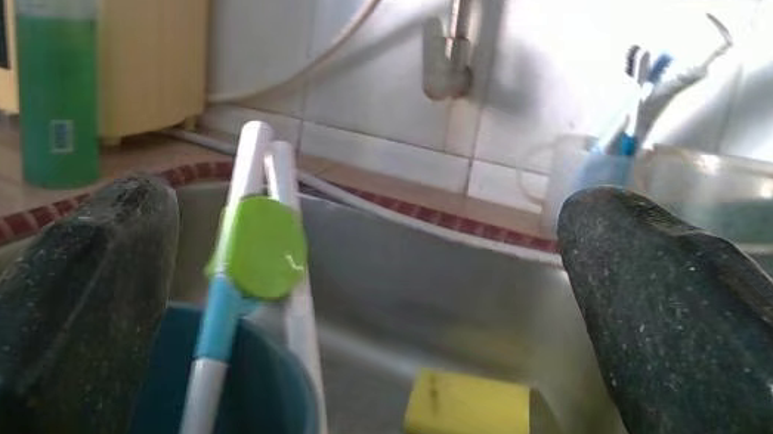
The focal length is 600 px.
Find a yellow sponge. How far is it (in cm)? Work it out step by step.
Pixel: (472, 415)
Endpoints: (410, 400), (528, 429)
Apparent size = sqrt((528 - 410)**2 + (429 - 400)**2) = 122 px
Real size ~ 9.0 cm
Depth = focal length * real size / apparent size = 600 * 9.0 / 122 = 44.3 cm
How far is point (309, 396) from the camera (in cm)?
12.3
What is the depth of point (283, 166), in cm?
15.8
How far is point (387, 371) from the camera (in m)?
0.530
